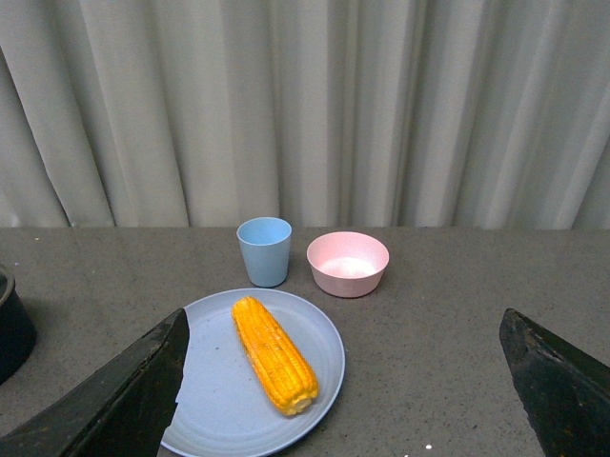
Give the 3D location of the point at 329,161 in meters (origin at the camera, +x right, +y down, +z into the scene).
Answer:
(0.042, -0.125, 0.659)

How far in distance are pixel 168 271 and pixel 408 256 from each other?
0.391 metres

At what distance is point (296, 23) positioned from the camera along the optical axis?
0.558 metres

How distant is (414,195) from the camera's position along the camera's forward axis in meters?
0.718

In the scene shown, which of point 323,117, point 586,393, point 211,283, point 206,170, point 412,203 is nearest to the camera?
point 586,393

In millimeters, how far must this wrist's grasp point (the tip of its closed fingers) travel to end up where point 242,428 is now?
321

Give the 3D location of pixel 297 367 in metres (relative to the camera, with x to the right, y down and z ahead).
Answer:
(-0.007, 0.132, 0.374)

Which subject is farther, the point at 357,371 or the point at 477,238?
the point at 477,238

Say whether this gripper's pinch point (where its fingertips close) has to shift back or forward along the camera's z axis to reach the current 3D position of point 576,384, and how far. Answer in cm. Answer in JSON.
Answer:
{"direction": "back", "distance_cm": 2.7}

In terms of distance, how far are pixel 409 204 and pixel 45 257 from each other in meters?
0.654

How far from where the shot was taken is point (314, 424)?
1.131 ft

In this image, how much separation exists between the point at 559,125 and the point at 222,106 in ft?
1.840

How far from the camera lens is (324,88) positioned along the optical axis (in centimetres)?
59.6

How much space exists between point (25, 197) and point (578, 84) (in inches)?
38.05

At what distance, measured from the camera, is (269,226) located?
57.6 centimetres

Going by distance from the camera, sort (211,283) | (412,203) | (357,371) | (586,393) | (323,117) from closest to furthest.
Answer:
(586,393)
(357,371)
(211,283)
(323,117)
(412,203)

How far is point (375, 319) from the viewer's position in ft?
1.645

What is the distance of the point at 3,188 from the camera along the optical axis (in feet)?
2.231

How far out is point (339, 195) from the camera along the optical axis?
0.715 metres

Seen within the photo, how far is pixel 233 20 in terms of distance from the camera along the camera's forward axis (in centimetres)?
53.5

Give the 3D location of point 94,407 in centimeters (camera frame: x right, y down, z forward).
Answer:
(-3.7, 3.0, 6.5)

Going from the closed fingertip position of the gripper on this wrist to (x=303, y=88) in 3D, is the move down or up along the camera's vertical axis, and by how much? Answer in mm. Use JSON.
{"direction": "up", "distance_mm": 253}

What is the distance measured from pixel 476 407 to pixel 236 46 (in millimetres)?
557

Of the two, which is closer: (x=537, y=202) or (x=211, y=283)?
(x=211, y=283)

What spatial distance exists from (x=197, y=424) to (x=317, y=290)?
0.806 feet

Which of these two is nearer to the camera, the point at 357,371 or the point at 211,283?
the point at 357,371

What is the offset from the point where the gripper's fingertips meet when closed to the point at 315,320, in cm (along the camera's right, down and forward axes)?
(0.4, 8.6, 37.1)
